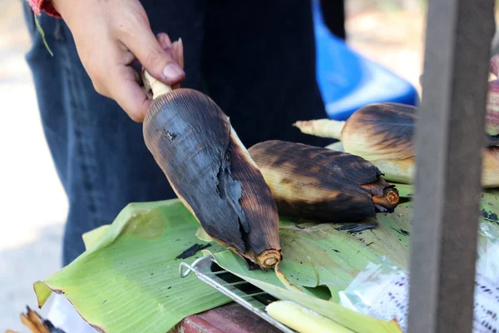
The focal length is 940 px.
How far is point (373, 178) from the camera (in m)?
0.909
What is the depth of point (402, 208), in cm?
95.4
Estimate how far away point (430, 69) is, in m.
0.596
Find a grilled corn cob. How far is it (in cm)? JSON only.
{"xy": [212, 172], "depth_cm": 85.7}
